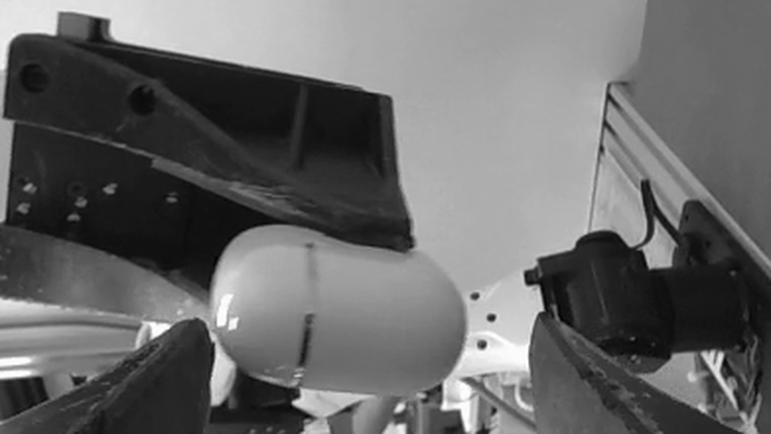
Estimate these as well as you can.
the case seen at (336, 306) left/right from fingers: left 5 millimetres
